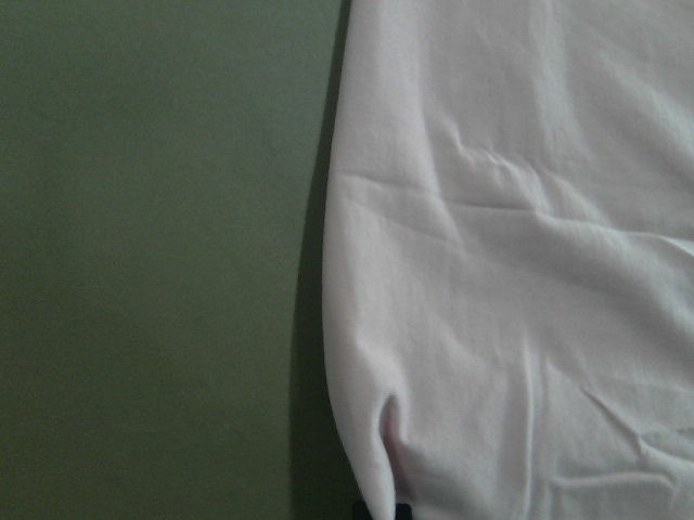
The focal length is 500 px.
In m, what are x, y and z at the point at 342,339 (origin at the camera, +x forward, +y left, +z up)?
(0.156, 0.002, -0.024)

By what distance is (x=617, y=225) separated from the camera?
18.6cm

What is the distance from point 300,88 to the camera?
170mm

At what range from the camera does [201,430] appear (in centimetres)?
15.2

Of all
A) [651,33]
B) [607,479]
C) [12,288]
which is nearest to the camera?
[12,288]

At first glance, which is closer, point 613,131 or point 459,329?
point 459,329

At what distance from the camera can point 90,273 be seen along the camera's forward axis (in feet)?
0.493

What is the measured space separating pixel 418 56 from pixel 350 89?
0.028 m

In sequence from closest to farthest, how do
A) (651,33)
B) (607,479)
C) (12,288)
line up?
(12,288)
(607,479)
(651,33)

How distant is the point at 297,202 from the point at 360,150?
0.091 ft

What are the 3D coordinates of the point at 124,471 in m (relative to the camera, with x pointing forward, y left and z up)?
(0.146, 0.065, -0.061)

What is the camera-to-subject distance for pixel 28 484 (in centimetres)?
14.1

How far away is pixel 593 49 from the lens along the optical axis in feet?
0.637

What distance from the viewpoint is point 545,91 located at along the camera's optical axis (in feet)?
0.614

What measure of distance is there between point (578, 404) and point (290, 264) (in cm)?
11.0

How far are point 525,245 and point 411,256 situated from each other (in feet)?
0.138

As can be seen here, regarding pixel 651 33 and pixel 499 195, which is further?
pixel 651 33

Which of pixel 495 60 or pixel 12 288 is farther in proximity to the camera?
pixel 495 60

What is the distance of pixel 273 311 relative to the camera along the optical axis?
0.160 metres

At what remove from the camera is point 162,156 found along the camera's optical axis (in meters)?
0.158

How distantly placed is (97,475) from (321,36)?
0.155m

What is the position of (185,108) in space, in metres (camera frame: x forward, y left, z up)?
(0.162, 0.052, 0.049)
